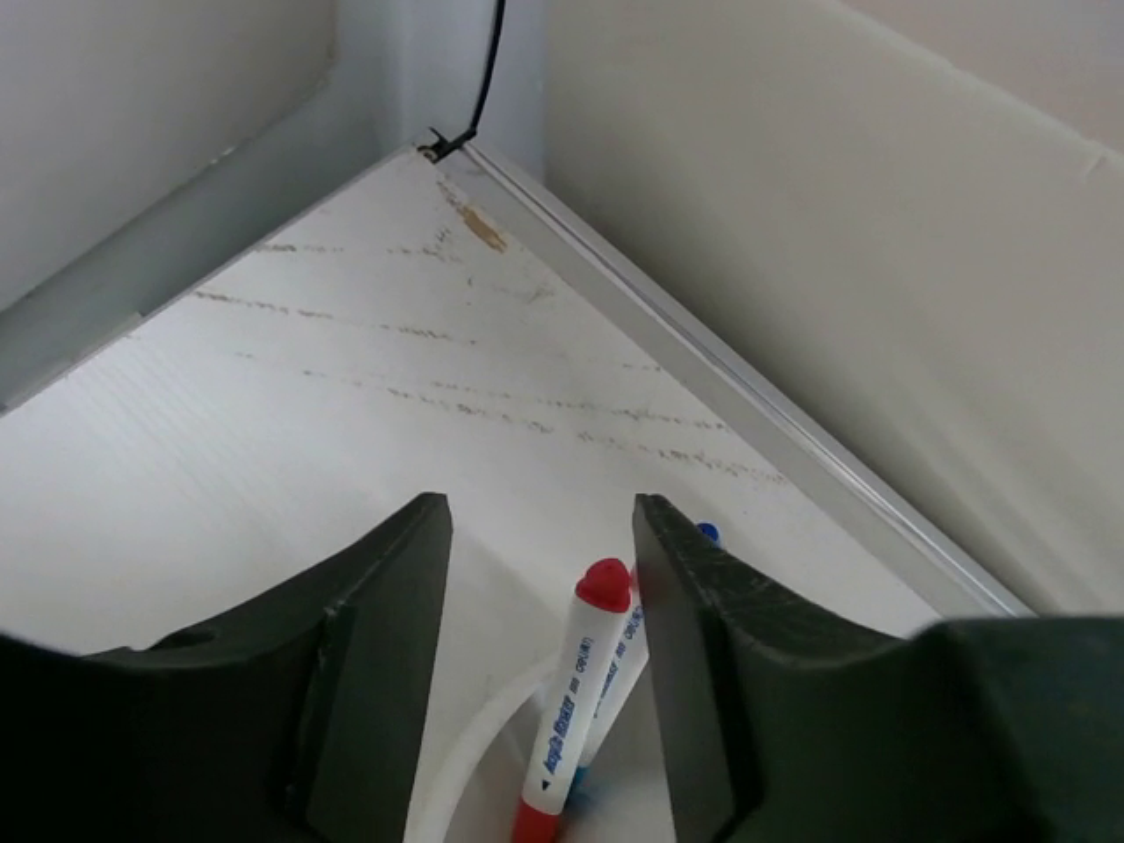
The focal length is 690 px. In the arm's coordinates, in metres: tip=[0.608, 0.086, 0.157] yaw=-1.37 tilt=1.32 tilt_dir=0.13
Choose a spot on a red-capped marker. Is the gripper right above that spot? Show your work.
Red-capped marker: at (573, 703)
Spot straight below the gripper: (461, 610)
Offset right in the picture ≈ 0.017 m
Offset up in the picture ≈ -0.038 m
Picture right, in the arm's axes = (cos(yaw), sin(yaw)) = (cos(-1.37), sin(-1.37)) = (0.199, -0.980)
Picture up, in the arm's axes = (-sin(yaw), cos(yaw)) = (0.980, 0.199)
Move = offset right × picture right + offset up × picture up = 0.017 × (0.199, -0.980) + (-0.038) × (0.980, 0.199) = (-0.034, -0.024) m
Target = tip + move = (0.608, 0.086) + (-0.034, -0.024) = (0.574, 0.062) m
Length of the move = √((-0.034)² + (-0.024)²) = 0.042 m
Lined up (within 0.02 m)? 0.042 ≥ 0.02, so no
